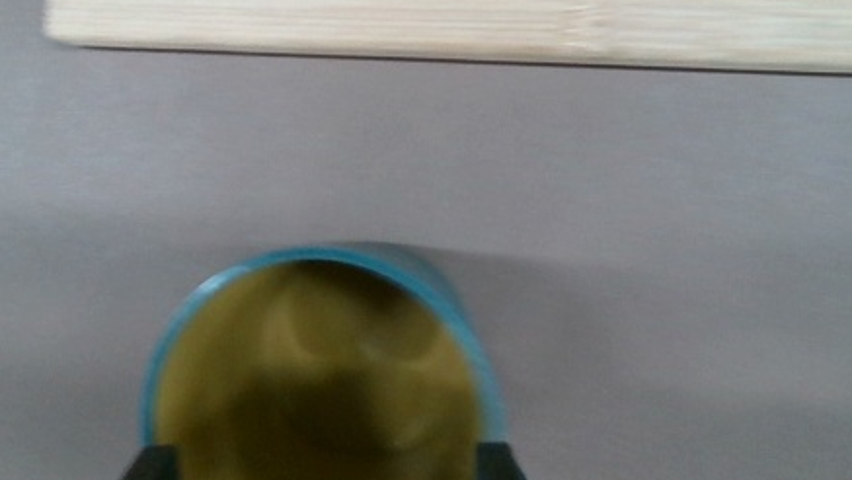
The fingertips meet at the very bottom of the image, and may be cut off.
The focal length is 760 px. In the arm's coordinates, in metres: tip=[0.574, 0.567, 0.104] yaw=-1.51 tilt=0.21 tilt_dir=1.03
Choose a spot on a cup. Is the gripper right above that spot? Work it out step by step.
Cup: pixel (324, 397)
Where the gripper would land: (383, 382)
Gap right in the image ~ -0.019 m
Gap up in the image ~ -0.005 m
Image right, in the arm's axes = (cos(yaw), sin(yaw)) = (cos(-1.51), sin(-1.51)) = (0.061, -0.998)
Image up, in the arm's axes = (-sin(yaw), cos(yaw)) = (0.998, 0.061)
Move = gap right * image right + gap up * image up = -0.019 * (0.061, -0.998) + (-0.005) * (0.998, 0.061) = (-0.006, 0.019) m
Goal = tip + move = (0.574, 0.567) + (-0.006, 0.019) = (0.568, 0.586) m
Distance to move = sqrt((-0.006)**2 + 0.019**2) = 0.01992 m
Lined up (within 0.02 m)? 0.01992 < 0.02, so yes
